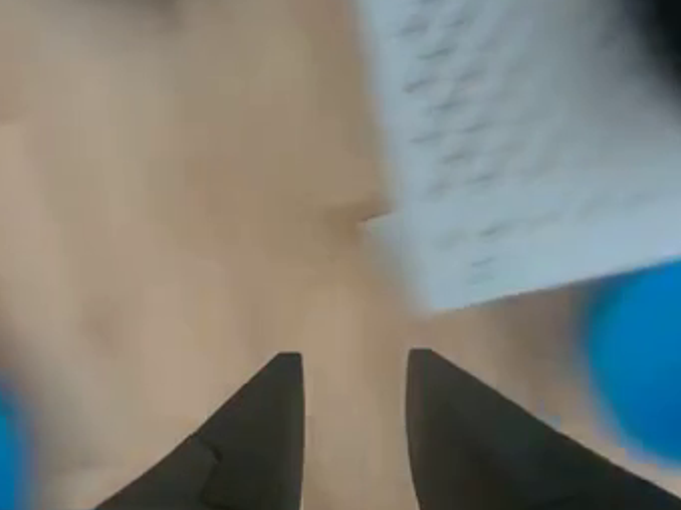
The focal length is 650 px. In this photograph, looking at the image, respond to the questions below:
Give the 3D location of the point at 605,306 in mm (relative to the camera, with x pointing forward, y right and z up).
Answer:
(358, 142, -28)

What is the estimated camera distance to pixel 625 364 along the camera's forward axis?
1.190 feet

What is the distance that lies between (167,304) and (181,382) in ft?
0.147

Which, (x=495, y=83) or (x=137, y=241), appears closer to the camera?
(x=495, y=83)

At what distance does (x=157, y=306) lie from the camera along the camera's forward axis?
342 mm

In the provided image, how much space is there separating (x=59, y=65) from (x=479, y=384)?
297 mm

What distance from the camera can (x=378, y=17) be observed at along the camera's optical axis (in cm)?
19.7

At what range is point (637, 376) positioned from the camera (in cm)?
36.5

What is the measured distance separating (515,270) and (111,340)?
0.736 ft

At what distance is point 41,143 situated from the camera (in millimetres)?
321

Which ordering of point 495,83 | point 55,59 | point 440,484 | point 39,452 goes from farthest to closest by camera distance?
point 39,452
point 55,59
point 495,83
point 440,484

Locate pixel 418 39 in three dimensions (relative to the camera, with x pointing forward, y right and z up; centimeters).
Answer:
(20.0, 2.3, 6.5)

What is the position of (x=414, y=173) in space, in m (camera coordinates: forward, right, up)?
(0.206, 0.023, 0.025)

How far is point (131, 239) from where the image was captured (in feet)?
1.097

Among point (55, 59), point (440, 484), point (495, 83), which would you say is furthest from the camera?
point (55, 59)

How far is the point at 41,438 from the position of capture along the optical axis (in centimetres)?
34.6

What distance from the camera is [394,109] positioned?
0.202 meters

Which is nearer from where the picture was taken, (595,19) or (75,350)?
(595,19)

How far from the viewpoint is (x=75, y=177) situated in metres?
0.326

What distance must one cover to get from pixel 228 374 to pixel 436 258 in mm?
181

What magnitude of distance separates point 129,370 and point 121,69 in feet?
0.519

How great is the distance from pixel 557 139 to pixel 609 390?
0.197 meters
